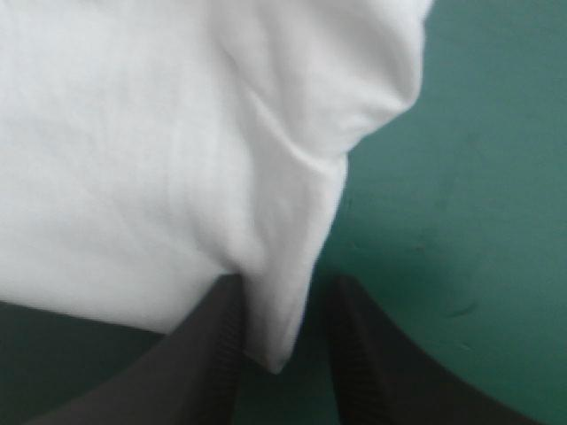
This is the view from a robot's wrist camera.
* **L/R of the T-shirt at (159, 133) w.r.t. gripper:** Left.
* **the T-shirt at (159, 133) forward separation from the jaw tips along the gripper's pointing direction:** 5 millimeters.
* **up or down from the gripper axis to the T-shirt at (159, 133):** Up.
